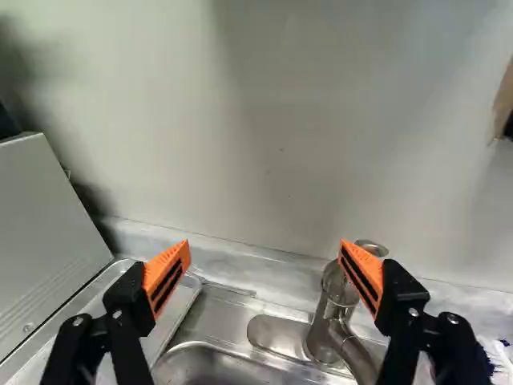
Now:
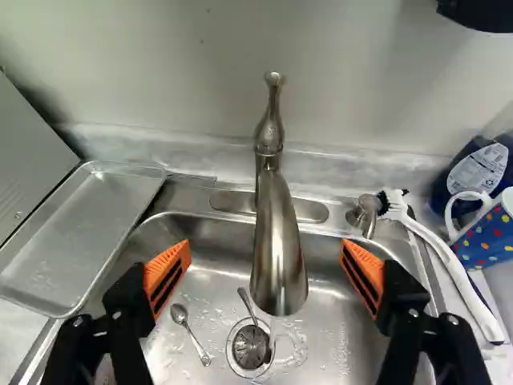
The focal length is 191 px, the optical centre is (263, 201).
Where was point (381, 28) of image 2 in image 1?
[470, 175]
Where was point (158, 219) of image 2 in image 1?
[181, 351]
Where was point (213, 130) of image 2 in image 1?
[261, 242]
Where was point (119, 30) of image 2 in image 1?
[190, 154]
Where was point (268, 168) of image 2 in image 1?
[340, 319]
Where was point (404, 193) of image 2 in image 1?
[504, 346]
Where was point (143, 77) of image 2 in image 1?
[202, 191]
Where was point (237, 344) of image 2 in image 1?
out of view
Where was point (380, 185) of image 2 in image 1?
hidden
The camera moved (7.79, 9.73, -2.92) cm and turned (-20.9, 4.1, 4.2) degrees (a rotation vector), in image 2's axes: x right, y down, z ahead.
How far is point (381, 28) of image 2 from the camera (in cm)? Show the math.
Match in image 1: (470, 175)
Lens distortion: too large to triangulate
Depth by eye ≈ 24.6 cm
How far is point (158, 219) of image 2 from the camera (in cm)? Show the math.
Match in image 1: (181, 351)
Lens distortion: small
Without the rotation = (181, 351) rotated by (20.9, -4.1, -4.2) degrees = (188, 268)
Parallax in y = 268 − 219 = 49 px
Pixels from centre = 268 − 201 = 67 px
Depth = (focal length × move down − pixels from centre × move ahead) ÷ parallax = (191 × 9.73 − 67 × (-2.92)) ÷ 49 = (1858.43 − (-195.64)) ÷ 49 = 2054.07 ÷ 49 = 41.9 cm
